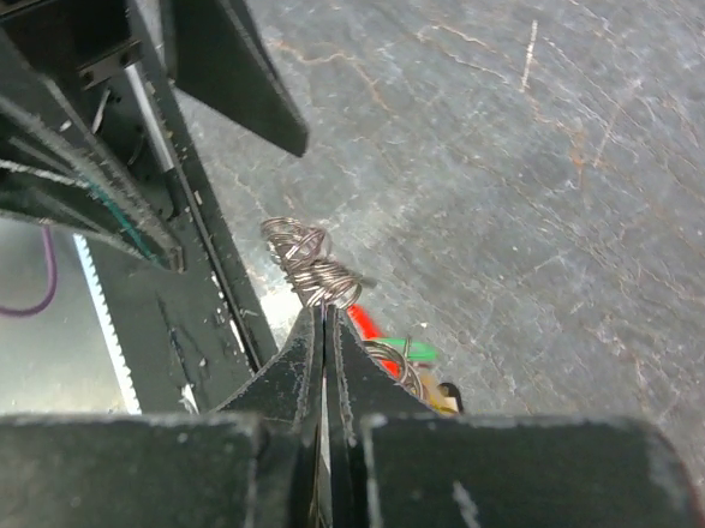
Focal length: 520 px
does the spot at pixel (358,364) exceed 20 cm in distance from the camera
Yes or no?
no
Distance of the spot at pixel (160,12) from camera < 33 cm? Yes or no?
yes
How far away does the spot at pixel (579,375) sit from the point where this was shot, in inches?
Depth: 15.8 in.
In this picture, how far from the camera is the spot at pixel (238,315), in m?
Approximately 0.473 m.
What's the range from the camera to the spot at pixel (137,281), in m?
About 0.494 m from the camera.
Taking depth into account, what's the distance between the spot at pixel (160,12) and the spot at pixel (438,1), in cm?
That's roughly 35.3 cm.
